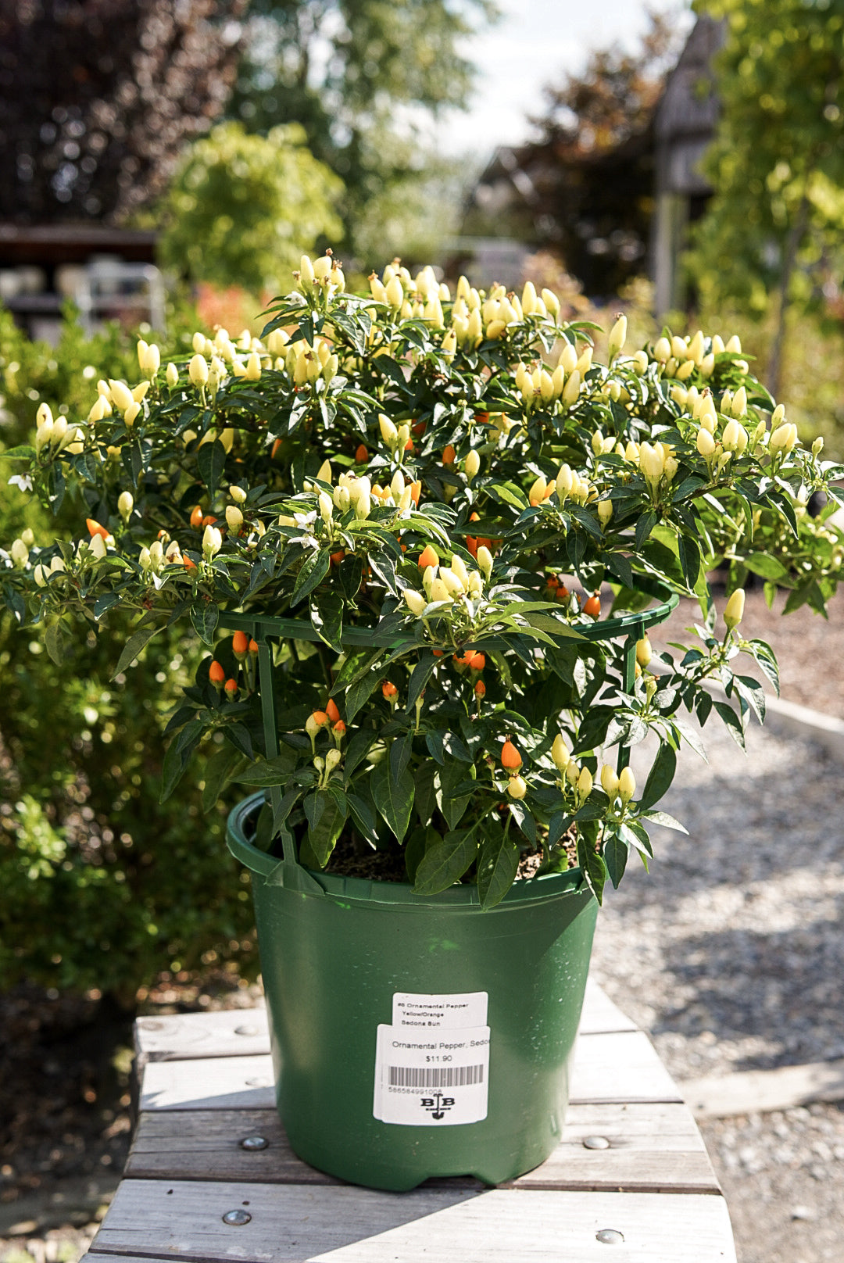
How far from the camera would you say the green plastic nursery pot is?
=> about 36.8 in
How far does the weathered wooden plank at 575,1164 sit from the green support stake at 270,730?
=> about 12.3 in
Range to the green support stake at 270,730?
=> about 35.9 in
Estimate the distance that separates the point at 760,453 and the green plastic nursery pot at 417,1017.
=> about 13.7 in
So how far away from us is the point at 412,934 in this picture?
=> about 36.2 in
How far away does the weathered wooden plank at 575,1164 sit from the point where this was shot?
=> about 39.1 in
i need the depth for the point at 171,491
=> about 40.3 in
How far off is the point at 390,348 from whoever took this picture?
=> about 37.2 in
